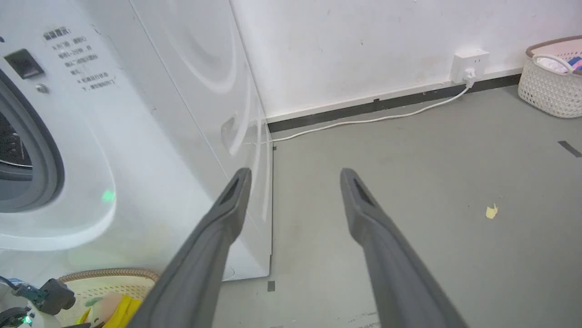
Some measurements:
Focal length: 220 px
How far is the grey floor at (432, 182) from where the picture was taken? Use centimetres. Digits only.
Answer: 56.3
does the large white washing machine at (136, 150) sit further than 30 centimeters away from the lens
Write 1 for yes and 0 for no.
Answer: 0
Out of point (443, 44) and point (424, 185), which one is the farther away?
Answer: point (443, 44)
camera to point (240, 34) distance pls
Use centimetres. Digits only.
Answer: 63.1
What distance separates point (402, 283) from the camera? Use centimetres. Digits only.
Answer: 6.2
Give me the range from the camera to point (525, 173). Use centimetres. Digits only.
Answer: 52.4
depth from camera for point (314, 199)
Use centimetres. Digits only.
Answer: 60.6
